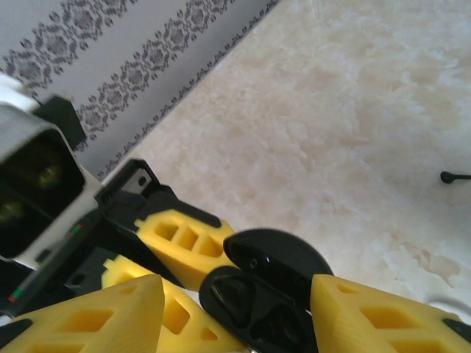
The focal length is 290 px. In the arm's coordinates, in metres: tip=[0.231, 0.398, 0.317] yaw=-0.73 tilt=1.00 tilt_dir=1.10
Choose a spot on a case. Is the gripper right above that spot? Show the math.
Case: at (253, 312)
Where the gripper would land: (253, 294)
Offset right in the picture: about 0.000 m
Offset up in the picture: about -0.006 m
Picture right, in the arm's axes = (cos(yaw), sin(yaw)) = (cos(-0.73), sin(-0.73)) = (0.745, -0.667)
Picture up, in the arm's axes = (-sin(yaw), cos(yaw)) = (0.667, 0.745)
Move = offset right * picture right + offset up * picture up = 0.000 * (0.745, -0.667) + (-0.006) * (0.667, 0.745) = (-0.004, -0.004) m
Target = tip + move = (0.231, 0.398) + (-0.004, -0.004) = (0.227, 0.394) m
Distance to move = sqrt((-0.004)^2 + (-0.004)^2) = 0.006 m
Lined up (within 0.02 m)? 0.006 < 0.02, so yes
